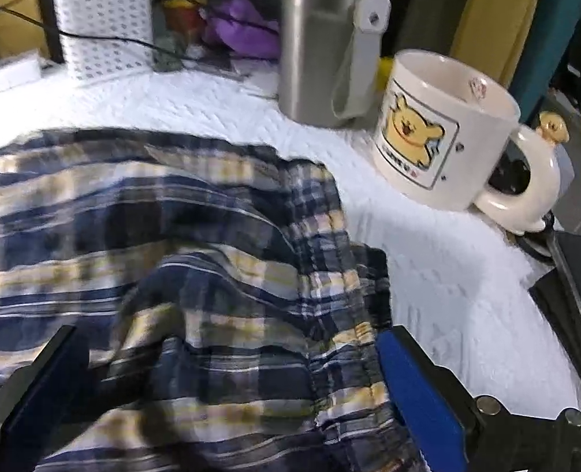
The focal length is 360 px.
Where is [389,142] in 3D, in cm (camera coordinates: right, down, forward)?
(7.0, -6.3, 23.5)

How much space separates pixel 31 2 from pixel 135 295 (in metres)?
0.413

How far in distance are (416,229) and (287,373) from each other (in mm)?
141

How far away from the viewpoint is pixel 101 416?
0.315 feet

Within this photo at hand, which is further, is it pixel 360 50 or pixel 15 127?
pixel 15 127

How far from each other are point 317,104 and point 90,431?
0.854 feet

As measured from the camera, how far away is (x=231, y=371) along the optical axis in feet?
0.373

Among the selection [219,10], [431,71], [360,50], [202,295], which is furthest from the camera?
[219,10]

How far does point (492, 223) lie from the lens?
0.775 ft

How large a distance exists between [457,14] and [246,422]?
613 millimetres

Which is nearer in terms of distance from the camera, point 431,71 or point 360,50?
point 360,50

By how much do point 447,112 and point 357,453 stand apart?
0.182 m

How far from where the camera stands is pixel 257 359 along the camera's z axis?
0.386 ft

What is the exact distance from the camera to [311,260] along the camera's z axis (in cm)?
14.0

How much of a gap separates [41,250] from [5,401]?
8.7 centimetres

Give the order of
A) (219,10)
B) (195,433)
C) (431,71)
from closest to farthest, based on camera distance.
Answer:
(195,433) < (431,71) < (219,10)

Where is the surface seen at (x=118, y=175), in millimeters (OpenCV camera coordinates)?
(-72, -26, 137)

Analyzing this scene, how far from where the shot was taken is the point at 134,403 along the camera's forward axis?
4.03 inches

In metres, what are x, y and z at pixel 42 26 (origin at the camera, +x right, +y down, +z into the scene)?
(-0.291, -0.260, 0.299)

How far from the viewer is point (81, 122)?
0.840 feet

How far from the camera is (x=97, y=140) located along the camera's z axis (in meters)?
0.145

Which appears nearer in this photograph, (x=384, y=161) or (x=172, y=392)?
(x=172, y=392)

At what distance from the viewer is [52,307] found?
117 millimetres
